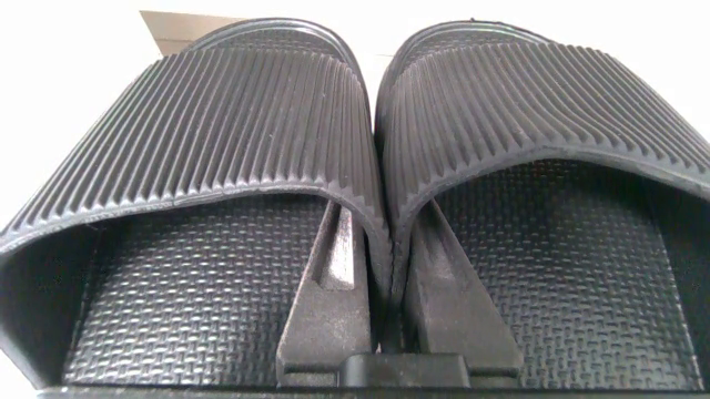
[request] Pixel (469, 200) is how far from the camera? Report lengths in centimeters. No need to be exact. Say it as you would aloud.
[reply] twelve centimetres
[request] Does the gap between the lens and pixel (210, 220) exceed 7 centimetres?
[reply] yes
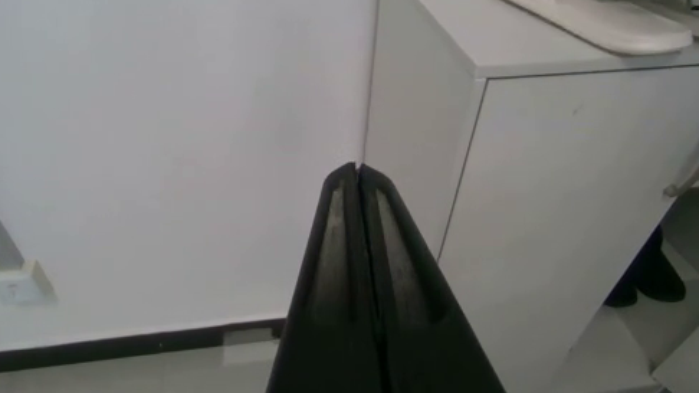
[request] Pixel (564, 114) is how far from the camera? Report lengths in centimeters. No need to be exact. Say it as you would aloud.
[reply] twenty-eight centimetres
[request] Does the gap between the lens and pixel (586, 32) exceed 43 centimetres?
[reply] no
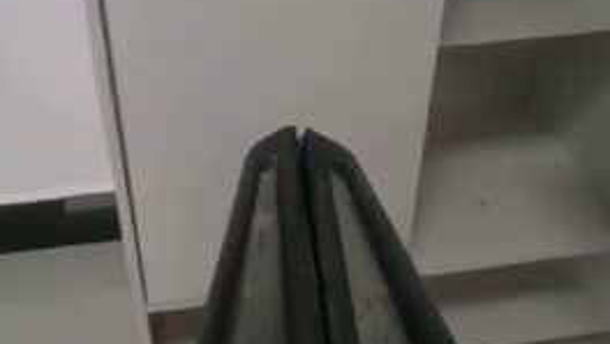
[request] Pixel (389, 109) is how far from the camera? Report lengths in centimeters. No need to be exact. Say it as you would aloud.
[reply] forty-six centimetres
[request] Does the gap between the lens and pixel (578, 199) exceed 100 centimetres?
[reply] no
